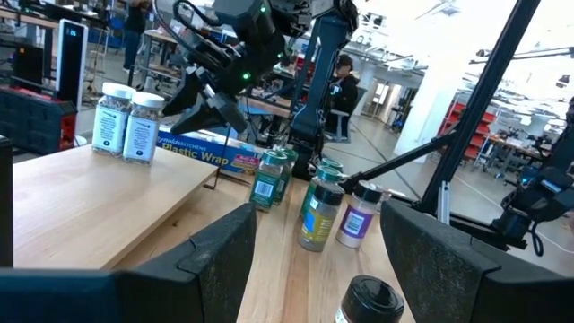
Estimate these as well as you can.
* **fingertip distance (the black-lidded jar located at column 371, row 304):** 15 cm.
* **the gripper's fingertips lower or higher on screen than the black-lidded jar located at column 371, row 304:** Higher.
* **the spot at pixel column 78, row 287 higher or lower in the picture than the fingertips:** Lower.
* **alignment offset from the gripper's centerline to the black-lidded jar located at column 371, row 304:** Right 5 cm and down 12 cm.
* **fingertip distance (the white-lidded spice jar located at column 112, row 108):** 44 cm.
